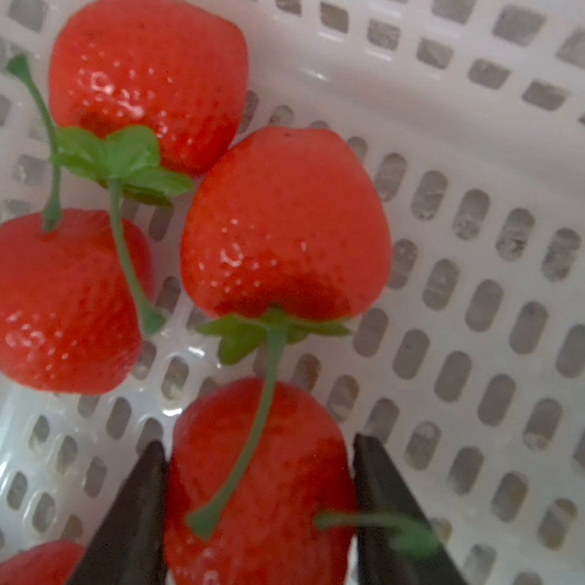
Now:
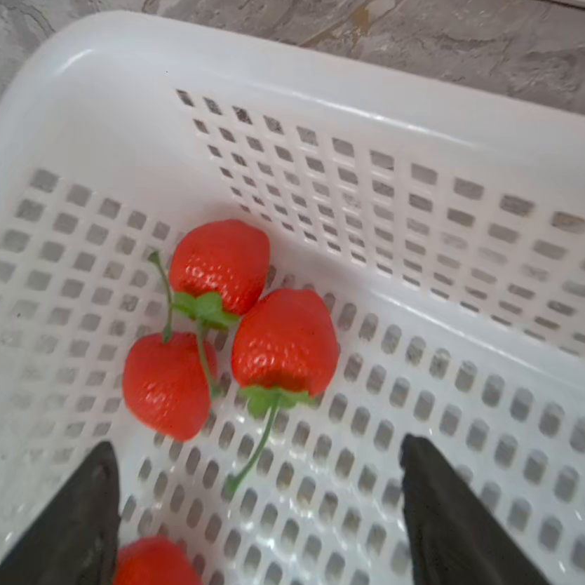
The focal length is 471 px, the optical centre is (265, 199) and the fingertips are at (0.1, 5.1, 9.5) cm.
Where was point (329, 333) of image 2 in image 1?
[370, 211]
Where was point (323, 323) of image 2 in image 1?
[357, 192]
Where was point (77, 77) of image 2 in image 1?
out of view
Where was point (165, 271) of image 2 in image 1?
[41, 92]
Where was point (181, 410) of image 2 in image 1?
[88, 353]
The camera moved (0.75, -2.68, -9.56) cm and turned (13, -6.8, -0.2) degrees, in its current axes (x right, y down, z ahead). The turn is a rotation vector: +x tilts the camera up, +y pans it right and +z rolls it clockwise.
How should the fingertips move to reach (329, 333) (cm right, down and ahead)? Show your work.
In image 1: (370, 211)
Lens distortion: small
Corrected for the turn = (370, 211) rotated by (-13, 6.8, 0.2) degrees = (435, 323)
Parallax in x = 435 − 329 = 106 px
Pixels from centre = 435 − 265 = 170 px
Depth = (focal length × move right − pixels from centre × move ahead) ÷ parallax = (471 × 0.75 − 170 × (-9.56)) ÷ 106 = (353.25 − (-1625.2)) ÷ 106 = 1978.45 ÷ 106 = 18.7 cm
Right of the camera ≈ 2.5 cm
Down from the camera ≈ 5.0 cm
From the fingertips = (right, down, depth) − fingertips = (2.5, 5.0, 18.7) − (0.1, 5.1, 9.5) = (2.4, -0.1, 9.2) cm
Between the fingers? no
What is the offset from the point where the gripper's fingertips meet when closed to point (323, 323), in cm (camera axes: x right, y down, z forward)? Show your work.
In image 1: (357, 192)
Lens distortion: small
Corrected for the turn = (357, 192) rotated by (-13, 6.8, 0.2) degrees = (420, 302)
Parallax in x = 420 − 323 = 97 px
Pixels from centre = 420 − 265 = 155 px
Depth = (focal length × move right − pixels from centre × move ahead) ÷ parallax = (471 × 0.75 − 155 × (-9.56)) ÷ 97 = (353.25 − (-1481.8)) ÷ 97 = 1835.05 ÷ 97 = 18.9 cm
Right of the camera ≈ 2.3 cm
Down from the camera ≈ 4.6 cm
From the fingertips = (right, down, depth) − fingertips = (2.3, 4.6, 18.9) − (0.1, 5.1, 9.5) = (2.2, -0.5, 9.4) cm
Between the fingers? no
